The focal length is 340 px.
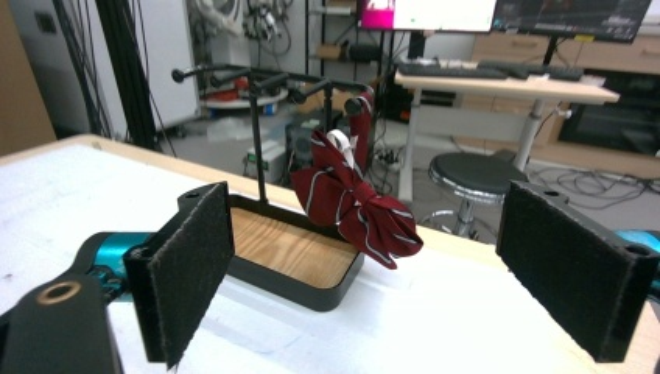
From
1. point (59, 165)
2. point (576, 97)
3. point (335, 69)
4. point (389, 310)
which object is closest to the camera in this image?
point (389, 310)

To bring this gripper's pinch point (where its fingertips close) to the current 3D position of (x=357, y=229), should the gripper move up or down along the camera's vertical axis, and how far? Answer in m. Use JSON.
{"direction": "down", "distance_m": 0.033}

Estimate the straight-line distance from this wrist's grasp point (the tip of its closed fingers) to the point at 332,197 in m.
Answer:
0.20

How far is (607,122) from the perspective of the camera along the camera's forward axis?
2075mm

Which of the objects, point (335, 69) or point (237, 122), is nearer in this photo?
point (237, 122)

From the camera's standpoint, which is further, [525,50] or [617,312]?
[525,50]

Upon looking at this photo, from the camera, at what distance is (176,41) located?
220.0 centimetres

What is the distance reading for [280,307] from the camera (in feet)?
1.04

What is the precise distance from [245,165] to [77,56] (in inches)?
36.96

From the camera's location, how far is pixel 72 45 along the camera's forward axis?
1.16 m

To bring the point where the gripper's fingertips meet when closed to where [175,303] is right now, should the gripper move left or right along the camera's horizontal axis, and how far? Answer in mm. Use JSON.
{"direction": "left", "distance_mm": 41}

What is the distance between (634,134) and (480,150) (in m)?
0.86

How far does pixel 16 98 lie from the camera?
166.7 cm

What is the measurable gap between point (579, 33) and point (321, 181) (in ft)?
5.40

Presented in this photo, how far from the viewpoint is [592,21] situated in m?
1.37

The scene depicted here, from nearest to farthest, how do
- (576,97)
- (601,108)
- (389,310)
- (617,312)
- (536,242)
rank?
(617,312) → (536,242) → (389,310) → (576,97) → (601,108)

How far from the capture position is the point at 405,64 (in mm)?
1506

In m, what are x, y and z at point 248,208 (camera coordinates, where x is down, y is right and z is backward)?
(0.028, -0.105, -0.434)

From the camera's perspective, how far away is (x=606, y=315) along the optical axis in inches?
2.54

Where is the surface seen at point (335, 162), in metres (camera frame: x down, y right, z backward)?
(-0.020, 0.005, -0.290)

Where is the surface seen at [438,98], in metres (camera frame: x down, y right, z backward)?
(-0.648, 0.802, -2.504)

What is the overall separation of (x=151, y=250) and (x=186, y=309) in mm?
19

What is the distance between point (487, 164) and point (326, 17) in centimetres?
259.0

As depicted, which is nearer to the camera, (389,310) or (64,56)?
(389,310)

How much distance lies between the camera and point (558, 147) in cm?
222.1

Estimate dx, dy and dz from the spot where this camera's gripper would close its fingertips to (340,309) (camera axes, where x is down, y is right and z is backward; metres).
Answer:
(0.109, 0.001, -0.204)

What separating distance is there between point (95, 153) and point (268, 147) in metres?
1.34
